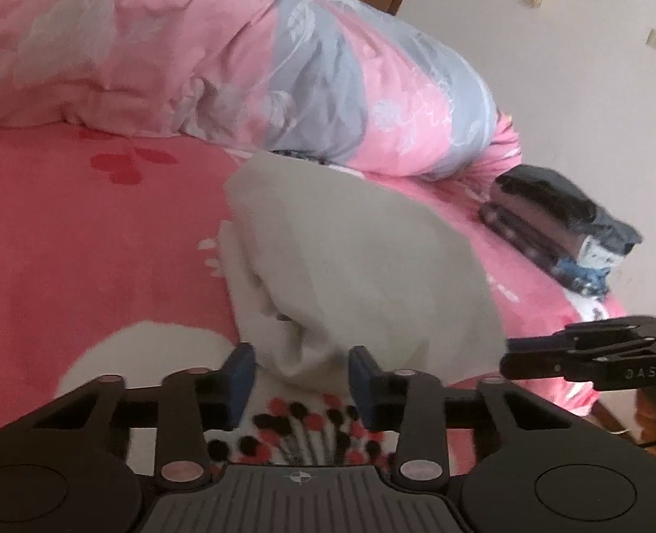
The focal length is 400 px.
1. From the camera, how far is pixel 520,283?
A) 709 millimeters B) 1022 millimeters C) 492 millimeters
C)
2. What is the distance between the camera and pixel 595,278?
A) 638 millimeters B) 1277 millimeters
A)
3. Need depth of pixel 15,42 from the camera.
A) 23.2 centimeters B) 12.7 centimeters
A)
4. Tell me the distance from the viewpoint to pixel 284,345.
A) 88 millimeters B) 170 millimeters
B)
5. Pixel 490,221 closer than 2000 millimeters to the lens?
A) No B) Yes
B)
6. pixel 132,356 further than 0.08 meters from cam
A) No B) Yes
B)
